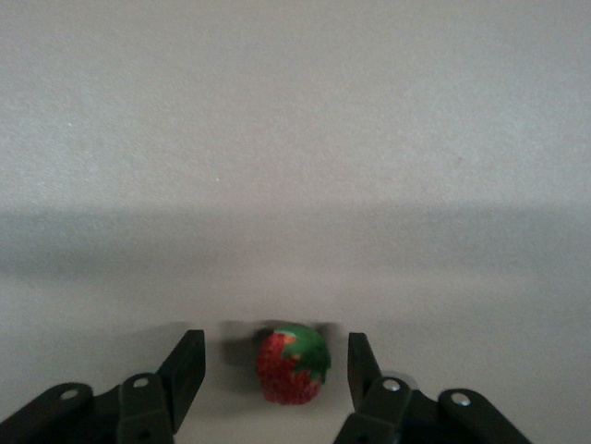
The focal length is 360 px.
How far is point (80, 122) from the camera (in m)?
0.152
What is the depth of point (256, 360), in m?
0.165
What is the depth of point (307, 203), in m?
0.160
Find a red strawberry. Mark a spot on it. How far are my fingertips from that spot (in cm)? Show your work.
Where the fingertips would meet: at (275, 361), depth ≈ 16.4 cm
Red strawberry: at (294, 358), depth ≈ 14.8 cm
Ahead = object depth − fingertip depth = 14.8 − 16.4 = -1.6 cm
Right of the fingertips ≈ 0.9 cm
Down from the fingertips ≈ -0.7 cm
Distance = √(ahead² + right² + down²) = √((-1.6)² + 0.9² + (-0.7)²) = 2.0 cm
